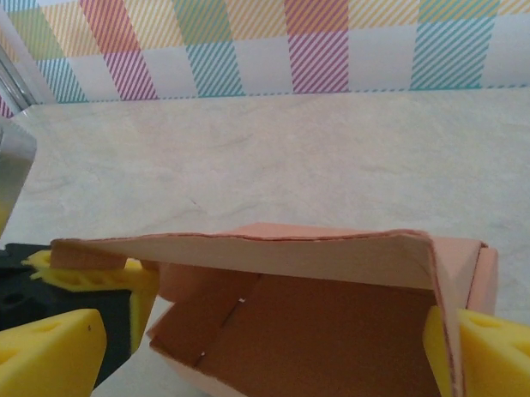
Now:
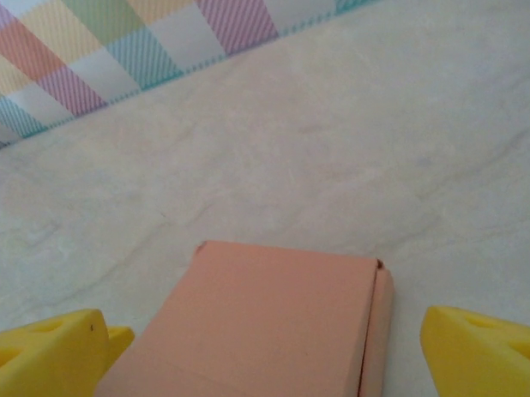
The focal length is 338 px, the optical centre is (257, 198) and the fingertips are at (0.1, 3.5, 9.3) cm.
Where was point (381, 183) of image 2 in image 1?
[449, 233]
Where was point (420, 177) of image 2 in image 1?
[494, 238]
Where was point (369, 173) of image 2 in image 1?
[436, 221]
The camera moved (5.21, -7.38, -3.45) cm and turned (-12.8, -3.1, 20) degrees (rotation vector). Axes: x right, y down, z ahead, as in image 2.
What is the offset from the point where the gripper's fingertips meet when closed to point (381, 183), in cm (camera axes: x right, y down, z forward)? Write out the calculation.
Same point in image 1: (449, 233)
Lens distortion: small
Corrected for the turn = (449, 233) rotated by (12.8, 3.1, -20) degrees = (466, 83)
Shift in y = 83 − 183 = -100 px
Pixels from centre = 83 − 198 = -115 px
Depth = (focal length × move down − pixels from centre × move ahead) / shift = (338 × (-7.38) − (-115) × (-3.45)) / (-100) = (-2494.44 − 396.75) / (-100) = -2891.19 / (-100) = 28.9 cm
Right of the camera = (x − centre x) × depth / focal length = (381 − 257) × 28.9 / 338 = 10.6 cm
Down from the camera = (y − centre y) × depth / focal length = (183 − 198) × 28.9 / 338 = -1.3 cm
From the fingertips = (right, down, depth) − fingertips = (10.6, -1.3, 28.9) − (0.1, 3.5, 9.3) = (10.5, -4.8, 19.6) cm
Between the fingers? no
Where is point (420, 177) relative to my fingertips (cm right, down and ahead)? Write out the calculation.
Same point in image 1: (494, 238)
Lens distortion: small
Corrected for the turn = (494, 238) rotated by (12.8, 3.1, -20) degrees = (515, 71)
Shift in y = 71 − 177 = -106 px
Pixels from centre = 71 − 198 = -127 px
Depth = (focal length × move down − pixels from centre × move ahead) / shift = (338 × (-7.38) − (-127) × (-3.45)) / (-106) = (-2494.44 − 438.15) / (-106) = -2932.59 / (-106) = 27.7 cm
Right of the camera = (x − centre x) × depth / focal length = (420 − 257) × 27.7 / 338 = 13.4 cm
Down from the camera = (y − centre y) × depth / focal length = (177 − 198) × 27.7 / 338 = -1.7 cm
From the fingertips = (right, down, depth) − fingertips = (13.4, -1.7, 27.7) − (0.1, 3.5, 9.3) = (13.3, -5.2, 18.4) cm
Between the fingers? no
